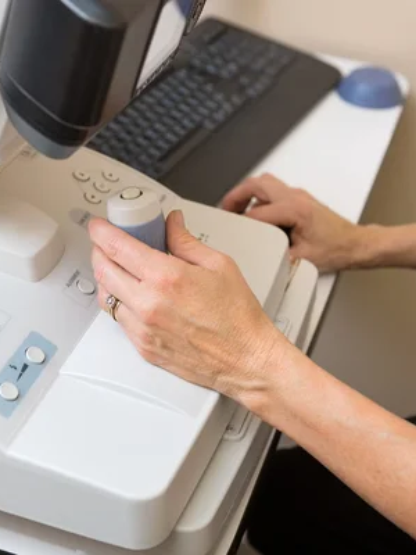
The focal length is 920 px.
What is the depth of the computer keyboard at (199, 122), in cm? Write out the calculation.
Endpoints: (89, 145), (340, 74)
Real size ~ 32.0 cm
Size in the image = sqrt((340 - 89)**2 + (145 - 74)**2) = 261 px
Depth = focal length * real size / size in the image = 920 * 32.0 / 261 = 112.8 cm
